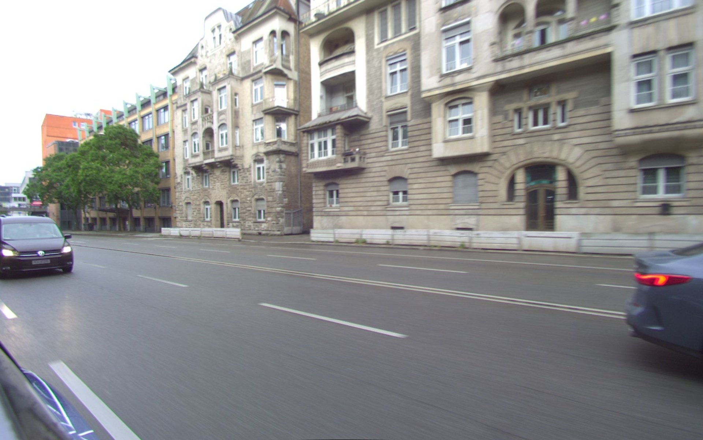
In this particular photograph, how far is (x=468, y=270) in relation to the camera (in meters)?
10.4

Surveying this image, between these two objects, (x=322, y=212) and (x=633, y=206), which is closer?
(x=633, y=206)

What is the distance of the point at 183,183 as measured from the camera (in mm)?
40923

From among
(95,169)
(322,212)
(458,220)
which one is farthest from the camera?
(95,169)

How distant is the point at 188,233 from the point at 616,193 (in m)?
32.7

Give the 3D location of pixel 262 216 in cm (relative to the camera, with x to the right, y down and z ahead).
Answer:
(-730, -22, 3187)

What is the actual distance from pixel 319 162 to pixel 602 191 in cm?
1622

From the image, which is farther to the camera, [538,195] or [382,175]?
[382,175]

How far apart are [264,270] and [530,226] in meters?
13.4

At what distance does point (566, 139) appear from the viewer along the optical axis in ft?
53.4

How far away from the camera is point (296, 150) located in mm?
30950

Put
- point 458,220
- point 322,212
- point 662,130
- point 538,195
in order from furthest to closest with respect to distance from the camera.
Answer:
point 322,212 > point 458,220 > point 538,195 > point 662,130

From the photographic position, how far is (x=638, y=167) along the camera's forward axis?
1480 centimetres

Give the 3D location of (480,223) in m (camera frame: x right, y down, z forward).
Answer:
(6.95, 0.21, 18.91)

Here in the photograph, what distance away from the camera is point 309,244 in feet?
76.0

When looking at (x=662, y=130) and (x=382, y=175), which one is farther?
(x=382, y=175)

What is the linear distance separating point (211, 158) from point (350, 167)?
17.8 meters

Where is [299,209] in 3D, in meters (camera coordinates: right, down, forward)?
(-3.96, -0.79, 31.01)

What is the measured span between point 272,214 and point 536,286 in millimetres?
24961

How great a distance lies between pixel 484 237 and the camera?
16.2 m

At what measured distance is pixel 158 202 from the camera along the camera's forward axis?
5016cm

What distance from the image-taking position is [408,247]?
1851 cm

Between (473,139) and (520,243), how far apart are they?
590cm
